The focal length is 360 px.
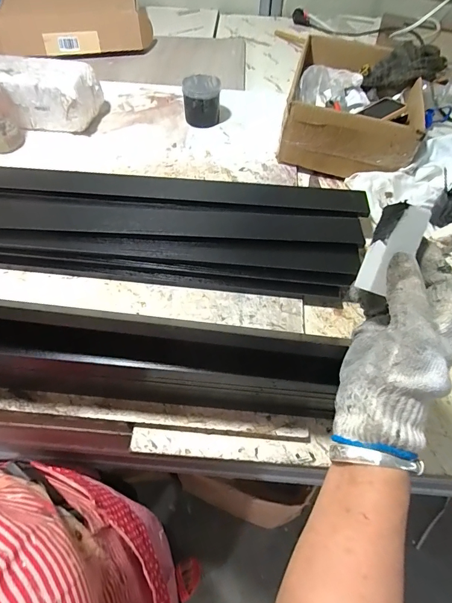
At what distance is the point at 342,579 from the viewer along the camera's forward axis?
21.6cm

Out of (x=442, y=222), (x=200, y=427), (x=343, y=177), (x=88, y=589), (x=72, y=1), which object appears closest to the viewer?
(x=88, y=589)

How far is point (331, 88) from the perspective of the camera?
2.264ft

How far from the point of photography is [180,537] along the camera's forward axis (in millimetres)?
1088

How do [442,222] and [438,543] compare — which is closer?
[442,222]

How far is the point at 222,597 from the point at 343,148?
1161 millimetres

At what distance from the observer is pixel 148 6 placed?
3.735 feet

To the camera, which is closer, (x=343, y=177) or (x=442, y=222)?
(x=442, y=222)

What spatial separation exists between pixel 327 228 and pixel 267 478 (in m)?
0.46

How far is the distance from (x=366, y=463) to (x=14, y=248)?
0.56 metres

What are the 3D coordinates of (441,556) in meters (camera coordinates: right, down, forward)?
(0.637, 0.753, 1.054)

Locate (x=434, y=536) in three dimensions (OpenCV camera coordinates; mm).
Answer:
(636, 719, 1088)

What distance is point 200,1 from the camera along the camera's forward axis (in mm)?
1164

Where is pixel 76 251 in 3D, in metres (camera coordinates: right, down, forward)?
(-0.226, -0.076, 0.539)

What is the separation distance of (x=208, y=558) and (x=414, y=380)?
109.8cm

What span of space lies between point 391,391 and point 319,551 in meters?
0.12

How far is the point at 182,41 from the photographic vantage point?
3.388 ft

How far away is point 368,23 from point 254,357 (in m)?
1.24

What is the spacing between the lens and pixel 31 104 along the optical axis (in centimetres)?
72.8

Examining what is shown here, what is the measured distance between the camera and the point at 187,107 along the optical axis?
0.75 m

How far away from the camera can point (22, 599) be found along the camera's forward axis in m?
0.17

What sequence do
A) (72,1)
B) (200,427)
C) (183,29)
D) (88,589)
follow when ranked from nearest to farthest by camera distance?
(88,589) → (200,427) → (72,1) → (183,29)
